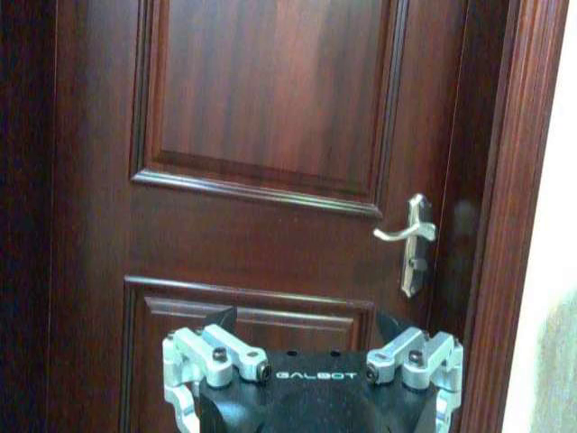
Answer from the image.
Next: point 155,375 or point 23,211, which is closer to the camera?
Point 23,211
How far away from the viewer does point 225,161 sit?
53.1 cm
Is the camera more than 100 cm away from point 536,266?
Nope
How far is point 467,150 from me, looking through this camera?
51.8 cm
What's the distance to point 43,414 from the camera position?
52.5 cm
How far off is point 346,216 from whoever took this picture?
56.0 cm
